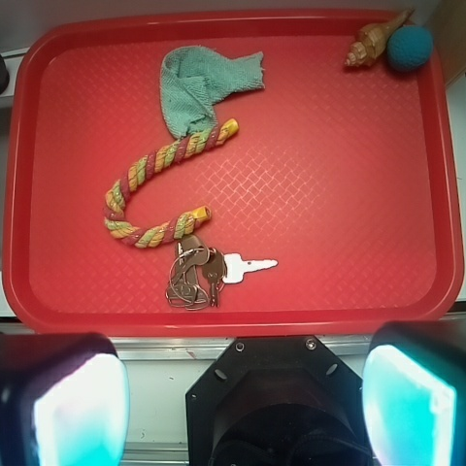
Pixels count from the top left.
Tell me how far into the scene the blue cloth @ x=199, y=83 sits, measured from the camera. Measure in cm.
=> 28.3 cm
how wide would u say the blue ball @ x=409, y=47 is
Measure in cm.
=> 4.0 cm
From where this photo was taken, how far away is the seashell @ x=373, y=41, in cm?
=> 27.1 cm
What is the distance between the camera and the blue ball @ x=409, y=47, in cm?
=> 26.5 cm
